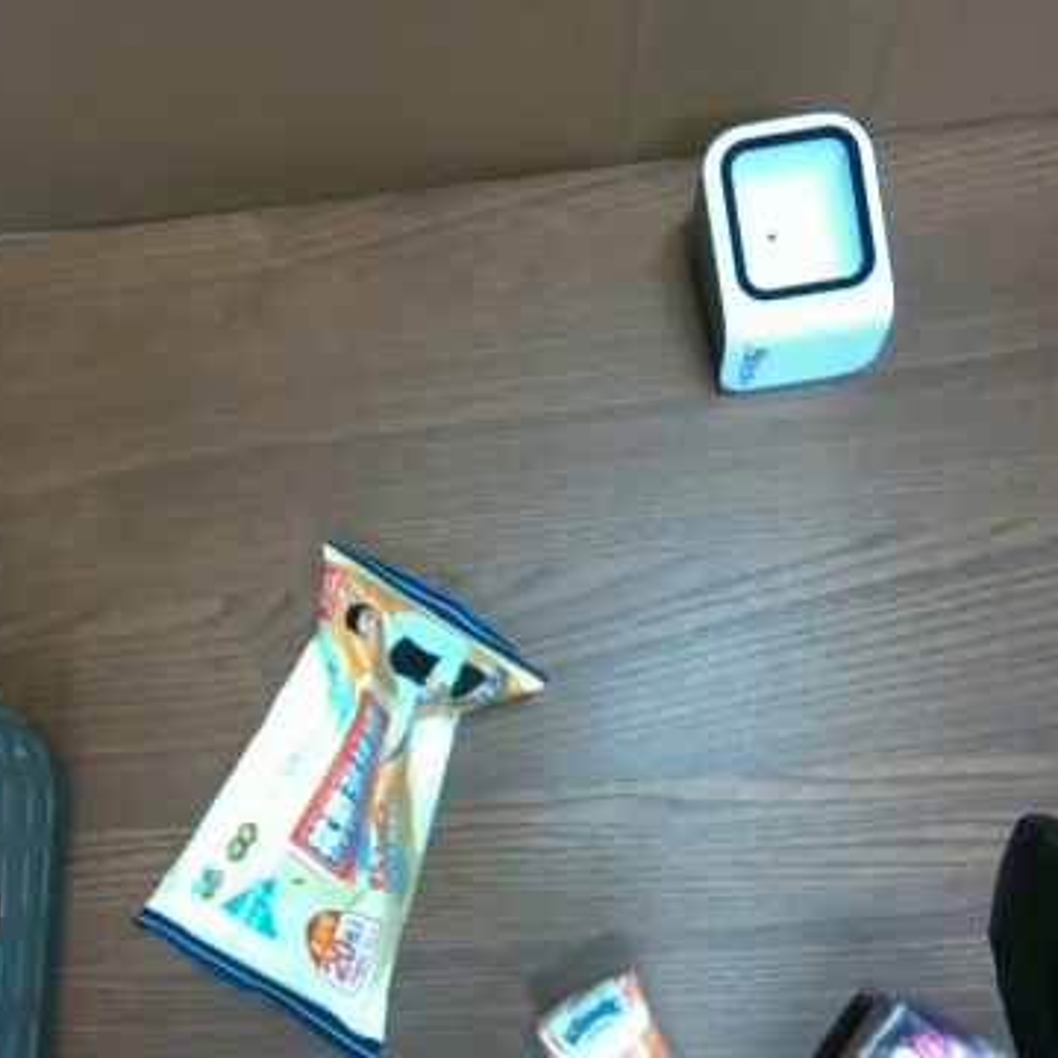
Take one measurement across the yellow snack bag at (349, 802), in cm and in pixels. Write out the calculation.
True span ≈ 20.8 cm
Edge pixels: (255, 988), (451, 603)
Apparent span = √((451 - 255)² + (988 - 603)²) = 432 px
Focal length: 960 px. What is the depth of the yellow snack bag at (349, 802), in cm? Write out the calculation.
Distance from the camera = focal length · true span / apparent span = 960 · 20.8 / 432 = 46.2 cm
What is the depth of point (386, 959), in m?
0.46
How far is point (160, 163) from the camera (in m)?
0.60
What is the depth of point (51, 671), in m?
0.54
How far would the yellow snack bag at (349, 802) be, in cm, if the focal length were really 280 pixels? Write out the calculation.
Distance from the camera = focal length · true span / apparent span = 280 · 20.8 / 432 = 13.5 cm
